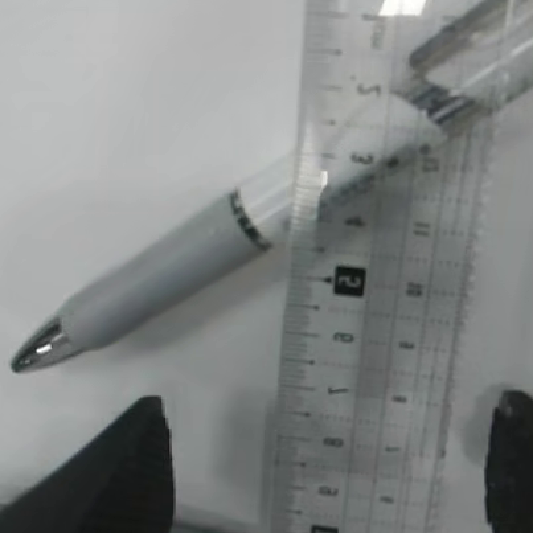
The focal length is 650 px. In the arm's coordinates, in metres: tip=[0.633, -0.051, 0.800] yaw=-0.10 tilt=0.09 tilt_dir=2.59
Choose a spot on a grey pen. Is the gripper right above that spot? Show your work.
Grey pen: at (171, 269)
Spot straight below the gripper: (326, 411)
Error right in the picture ≈ -0.027 m
Error up in the picture ≈ 0.028 m
Picture right, in the arm's axes = (cos(yaw), sin(yaw)) = (cos(-0.10), sin(-0.10)) = (0.995, -0.100)
Picture up, in the arm's axes = (-sin(yaw), cos(yaw)) = (0.100, 0.995)
Move = error right × picture right + error up × picture up = -0.027 × (0.995, -0.100) + 0.028 × (0.100, 0.995) = (-0.024, 0.031) m
Target = tip + move = (0.633, -0.051) + (-0.024, 0.031) = (0.609, -0.020) m
Distance to move = √((-0.024)² + 0.031²) = 0.039 m
Lined up (within 0.02 m)? 0.039 ≥ 0.02, so no
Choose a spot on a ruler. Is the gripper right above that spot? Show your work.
Ruler: at (372, 315)
Spot straight below the gripper: (326, 411)
Error right in the picture ≈ 0.008 m
Error up in the picture ≈ 0.022 m
Picture right, in the arm's axes = (cos(yaw), sin(yaw)) = (cos(-0.10), sin(-0.10)) = (0.995, -0.100)
Picture up, in the arm's axes = (-sin(yaw), cos(yaw)) = (0.100, 0.995)
Move = error right × picture right + error up × picture up = 0.008 × (0.995, -0.100) + 0.022 × (0.100, 0.995) = (0.010, 0.021) m
Target = tip + move = (0.633, -0.051) + (0.010, 0.021) = (0.643, -0.030) m
Distance to move = √(0.010² + 0.021²) = 0.023 m
Lined up (within 0.02 m)? 0.023 ≥ 0.02, so no
